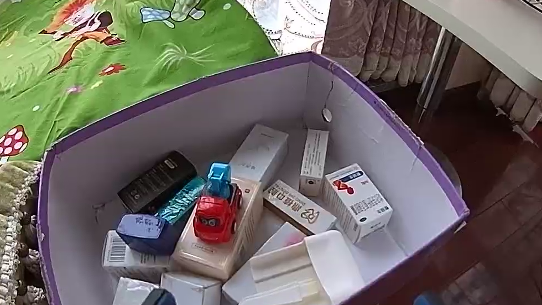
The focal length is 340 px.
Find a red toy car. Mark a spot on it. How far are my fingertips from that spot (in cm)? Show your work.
Where the fingertips would meet: pixel (298, 293), depth ≈ 12.9 cm
Red toy car: pixel (214, 222), depth ≈ 26.4 cm
Forward = object depth − fingertip depth = 26.4 − 12.9 = 13.5 cm
Right of the fingertips ≈ -6.5 cm
Down from the fingertips ≈ -1.8 cm
Straight-line distance = √(forward² + right² + down²) = √(13.5² + (-6.5)² + (-1.8)²) = 15.1 cm
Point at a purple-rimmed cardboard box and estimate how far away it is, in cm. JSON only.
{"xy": [202, 118], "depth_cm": 34.3}
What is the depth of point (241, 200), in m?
0.305
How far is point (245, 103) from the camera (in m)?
0.357
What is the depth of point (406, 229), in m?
0.322
